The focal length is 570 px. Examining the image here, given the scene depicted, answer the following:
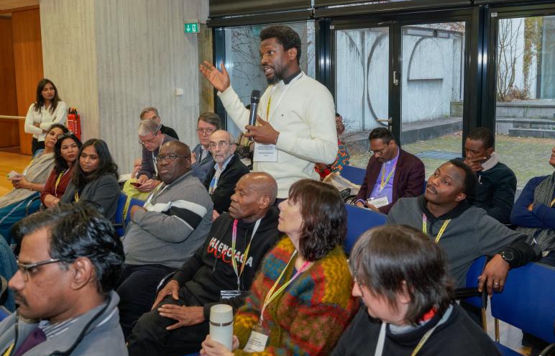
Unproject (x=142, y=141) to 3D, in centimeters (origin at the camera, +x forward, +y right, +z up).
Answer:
(570, -135, 37)

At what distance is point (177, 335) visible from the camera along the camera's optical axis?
2.89m

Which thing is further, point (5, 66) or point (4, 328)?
point (5, 66)

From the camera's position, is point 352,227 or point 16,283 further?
point 352,227

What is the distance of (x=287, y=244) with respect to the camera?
2513mm

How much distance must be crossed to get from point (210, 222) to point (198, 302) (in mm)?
664

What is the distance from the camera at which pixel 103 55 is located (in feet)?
26.5

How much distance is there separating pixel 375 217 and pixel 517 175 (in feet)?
9.93

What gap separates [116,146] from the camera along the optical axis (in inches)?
328

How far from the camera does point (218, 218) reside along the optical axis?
3274 millimetres

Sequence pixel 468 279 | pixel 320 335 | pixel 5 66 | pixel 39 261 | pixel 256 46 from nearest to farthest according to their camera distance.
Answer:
pixel 39 261 < pixel 320 335 < pixel 468 279 < pixel 256 46 < pixel 5 66

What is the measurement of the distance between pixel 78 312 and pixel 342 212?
3.71ft

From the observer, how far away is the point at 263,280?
250cm

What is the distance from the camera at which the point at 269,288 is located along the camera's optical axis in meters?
2.45

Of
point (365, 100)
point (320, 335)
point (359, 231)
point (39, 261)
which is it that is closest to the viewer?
point (39, 261)

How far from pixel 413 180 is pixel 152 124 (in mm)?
2664

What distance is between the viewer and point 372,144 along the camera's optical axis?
472cm

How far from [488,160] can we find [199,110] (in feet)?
18.7

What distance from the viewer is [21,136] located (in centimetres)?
1094

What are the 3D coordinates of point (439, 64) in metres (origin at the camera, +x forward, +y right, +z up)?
(6.53, 1.85, 1.30)

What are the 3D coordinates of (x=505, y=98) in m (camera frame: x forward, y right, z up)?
(5.94, 2.36, 0.82)

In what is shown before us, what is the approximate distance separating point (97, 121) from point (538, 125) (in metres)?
5.70
